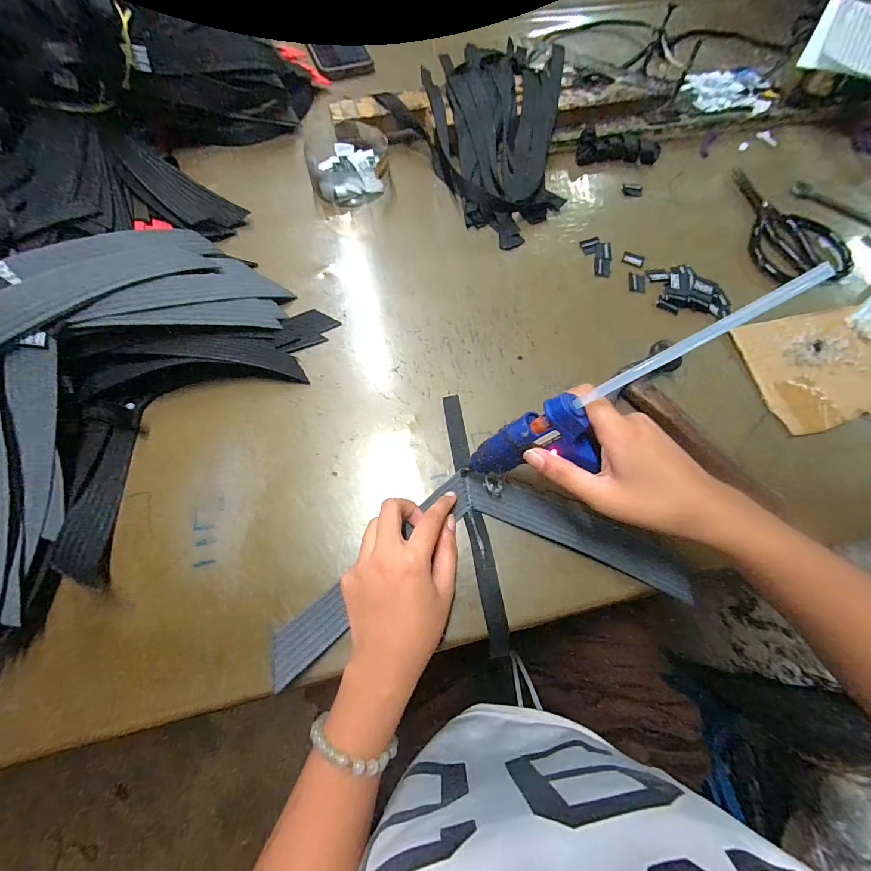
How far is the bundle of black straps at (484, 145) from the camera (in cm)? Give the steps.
Opposite edges: (509, 40), (508, 250)
Real size ≈ 26.0 cm
Apparent size = √((509 - 508)² + (250 - 40)²) = 210 px
Focal length ≈ 390 px
Depth = focal length × real size / apparent size = 390 × 26.0 / 210 = 48.3 cm
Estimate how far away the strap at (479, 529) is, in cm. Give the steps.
Opposite edges: (450, 394), (502, 658)
Real size ≈ 23.6 cm
Apparent size = √((502 - 450)² + (658 - 394)²) = 269 px
Depth = focal length × real size / apparent size = 390 × 23.6 / 269 = 34.2 cm
